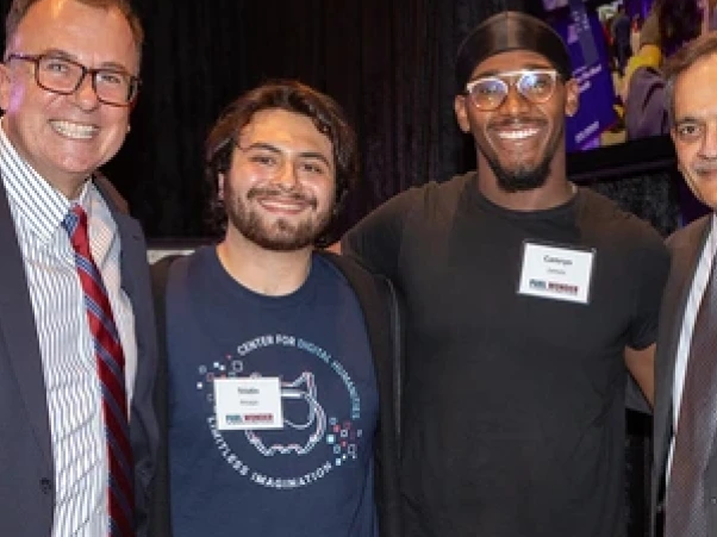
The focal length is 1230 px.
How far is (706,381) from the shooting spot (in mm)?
2336

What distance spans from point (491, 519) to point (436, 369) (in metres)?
0.35

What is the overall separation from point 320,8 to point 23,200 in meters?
5.06

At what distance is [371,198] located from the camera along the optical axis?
645 cm

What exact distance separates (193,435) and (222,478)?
10cm

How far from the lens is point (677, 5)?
368 centimetres

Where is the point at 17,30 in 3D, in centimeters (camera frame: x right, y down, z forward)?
(-61, -43, 225)

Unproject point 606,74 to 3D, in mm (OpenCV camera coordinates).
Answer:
(803, -626, 4013)

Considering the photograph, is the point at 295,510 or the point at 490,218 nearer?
the point at 295,510

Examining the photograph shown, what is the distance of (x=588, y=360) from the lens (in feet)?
8.76

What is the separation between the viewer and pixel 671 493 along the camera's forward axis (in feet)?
7.87

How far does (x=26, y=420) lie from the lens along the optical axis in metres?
2.00

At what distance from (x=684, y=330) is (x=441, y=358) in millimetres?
523

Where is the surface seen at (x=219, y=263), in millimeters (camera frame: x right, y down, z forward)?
(-277, -9, 2470)

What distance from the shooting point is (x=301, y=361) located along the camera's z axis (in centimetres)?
236

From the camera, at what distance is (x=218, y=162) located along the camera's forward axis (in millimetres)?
2548

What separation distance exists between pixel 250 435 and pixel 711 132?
1066mm

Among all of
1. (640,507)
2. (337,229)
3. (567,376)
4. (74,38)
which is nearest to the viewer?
(74,38)

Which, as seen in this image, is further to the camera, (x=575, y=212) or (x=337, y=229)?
(x=337, y=229)

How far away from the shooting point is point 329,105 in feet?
8.39

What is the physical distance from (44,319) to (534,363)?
42.1 inches

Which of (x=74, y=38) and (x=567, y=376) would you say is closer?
(x=74, y=38)

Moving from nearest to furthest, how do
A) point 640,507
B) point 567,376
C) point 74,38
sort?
point 74,38
point 567,376
point 640,507
